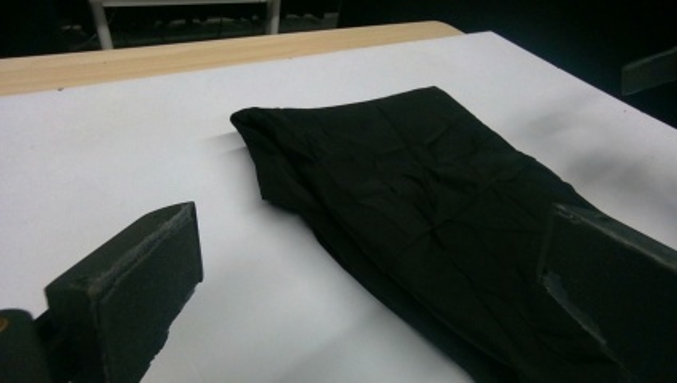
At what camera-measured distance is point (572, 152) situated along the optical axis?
337 millimetres

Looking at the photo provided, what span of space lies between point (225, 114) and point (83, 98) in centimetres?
10.0

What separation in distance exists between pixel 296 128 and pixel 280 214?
0.061 metres

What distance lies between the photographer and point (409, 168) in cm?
25.5

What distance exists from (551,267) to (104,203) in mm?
215

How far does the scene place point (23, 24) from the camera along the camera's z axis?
1.082 meters

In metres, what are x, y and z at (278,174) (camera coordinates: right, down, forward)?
(-0.035, -0.010, 0.205)

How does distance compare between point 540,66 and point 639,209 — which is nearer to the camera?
point 639,209

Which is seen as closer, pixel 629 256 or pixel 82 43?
pixel 629 256

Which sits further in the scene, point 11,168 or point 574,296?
point 11,168

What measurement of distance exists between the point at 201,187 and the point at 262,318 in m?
0.094

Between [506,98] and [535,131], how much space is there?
0.064 metres

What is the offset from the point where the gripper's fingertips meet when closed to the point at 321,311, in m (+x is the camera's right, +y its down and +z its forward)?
(-0.018, 0.053, 0.062)

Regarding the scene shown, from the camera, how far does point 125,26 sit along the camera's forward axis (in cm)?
164.3

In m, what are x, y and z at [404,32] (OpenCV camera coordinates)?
(0.106, -0.255, 0.553)

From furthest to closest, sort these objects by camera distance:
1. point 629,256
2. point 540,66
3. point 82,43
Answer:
point 82,43
point 540,66
point 629,256

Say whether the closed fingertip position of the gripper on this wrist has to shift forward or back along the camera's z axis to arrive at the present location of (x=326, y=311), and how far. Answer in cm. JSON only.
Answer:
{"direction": "forward", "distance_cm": 6.2}

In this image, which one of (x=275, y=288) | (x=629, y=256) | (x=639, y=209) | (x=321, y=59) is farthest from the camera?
(x=321, y=59)

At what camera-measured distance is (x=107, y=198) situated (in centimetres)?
19.7

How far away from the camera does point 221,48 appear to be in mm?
392

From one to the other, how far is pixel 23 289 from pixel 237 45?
333mm

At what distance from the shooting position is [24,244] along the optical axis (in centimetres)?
16.9

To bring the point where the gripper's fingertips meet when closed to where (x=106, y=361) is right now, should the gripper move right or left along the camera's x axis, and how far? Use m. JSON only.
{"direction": "left", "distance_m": 0.047}

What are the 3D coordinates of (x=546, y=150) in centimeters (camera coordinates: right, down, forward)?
(20.0, -3.9, 33.0)

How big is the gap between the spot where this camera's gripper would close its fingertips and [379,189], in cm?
10.5

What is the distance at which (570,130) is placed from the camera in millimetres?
372

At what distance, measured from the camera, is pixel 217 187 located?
0.219m
